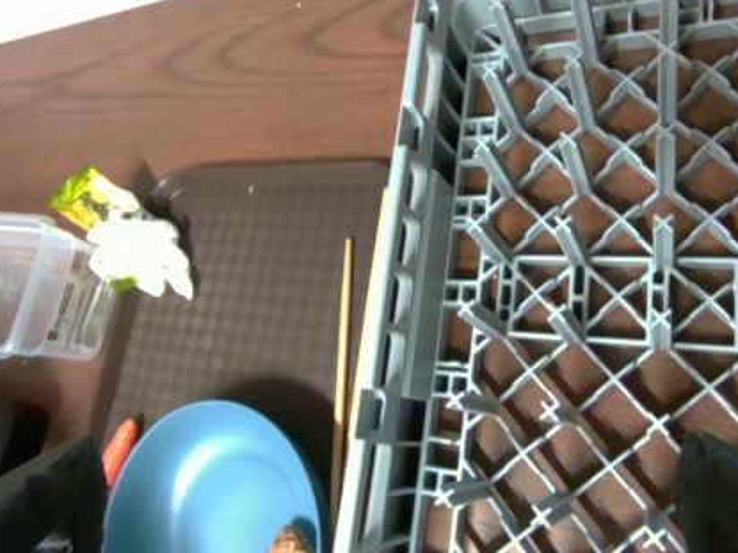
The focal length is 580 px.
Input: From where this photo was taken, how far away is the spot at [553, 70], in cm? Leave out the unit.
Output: 44.0
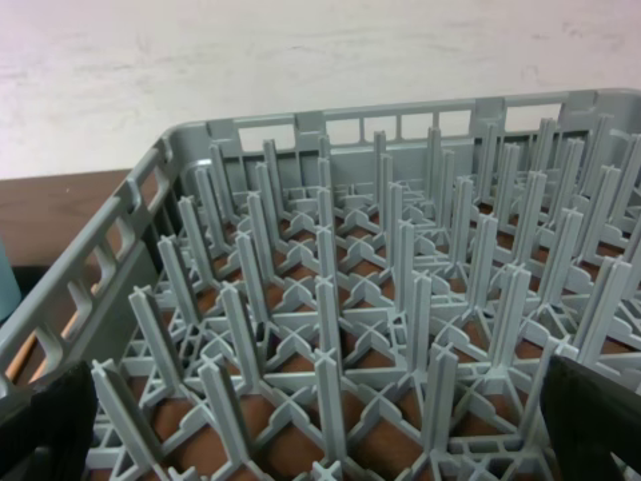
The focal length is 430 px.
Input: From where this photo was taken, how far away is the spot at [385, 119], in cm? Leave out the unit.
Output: 53.7
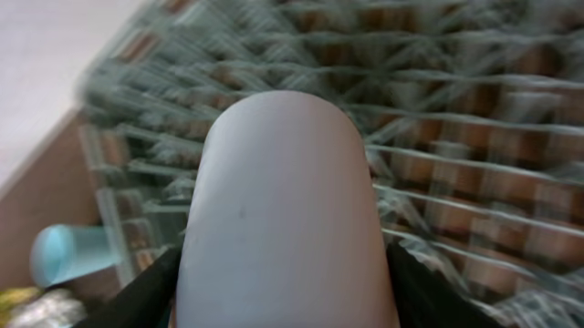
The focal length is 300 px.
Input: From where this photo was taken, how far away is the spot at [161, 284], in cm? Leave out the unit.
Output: 8.0
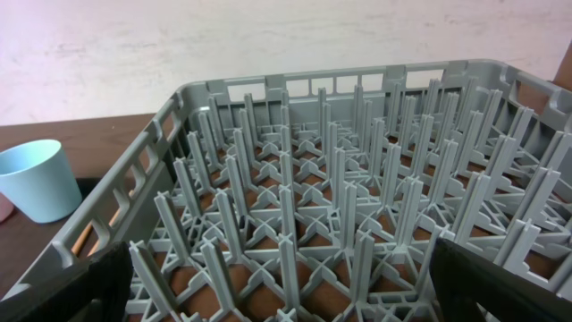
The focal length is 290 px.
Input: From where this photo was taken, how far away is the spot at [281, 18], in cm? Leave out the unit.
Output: 52.5
